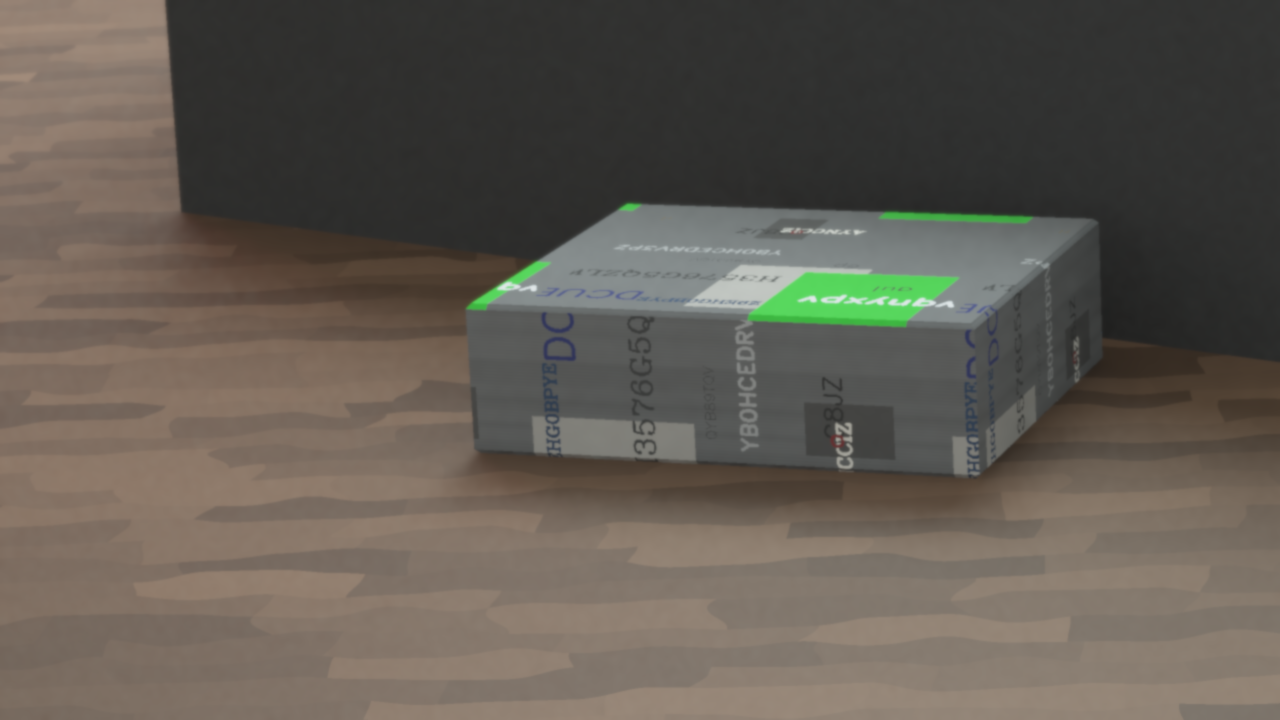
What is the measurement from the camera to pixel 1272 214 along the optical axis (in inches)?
32.04

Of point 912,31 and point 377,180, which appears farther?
point 377,180

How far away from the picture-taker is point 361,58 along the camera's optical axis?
3.069 feet

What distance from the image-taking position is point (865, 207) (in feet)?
2.845

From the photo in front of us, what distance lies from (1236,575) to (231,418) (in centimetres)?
19.3

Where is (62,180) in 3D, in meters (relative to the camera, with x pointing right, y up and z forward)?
(-0.120, 0.037, 1.011)

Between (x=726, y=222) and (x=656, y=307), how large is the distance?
0.194 feet

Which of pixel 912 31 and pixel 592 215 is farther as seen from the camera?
pixel 592 215

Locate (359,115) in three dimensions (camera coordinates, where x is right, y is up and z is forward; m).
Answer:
(-0.054, 0.047, 0.939)

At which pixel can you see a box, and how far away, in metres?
(788, 339), 0.765 metres

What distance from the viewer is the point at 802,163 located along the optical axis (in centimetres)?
87.4

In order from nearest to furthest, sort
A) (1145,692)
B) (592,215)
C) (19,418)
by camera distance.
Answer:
(1145,692) < (19,418) < (592,215)

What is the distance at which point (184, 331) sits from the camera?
0.880 metres

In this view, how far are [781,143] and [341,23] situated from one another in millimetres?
106

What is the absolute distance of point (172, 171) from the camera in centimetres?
101.4

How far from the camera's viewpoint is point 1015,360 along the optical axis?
776 millimetres

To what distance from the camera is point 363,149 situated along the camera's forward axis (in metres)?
0.941

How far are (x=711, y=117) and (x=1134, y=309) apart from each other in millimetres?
94
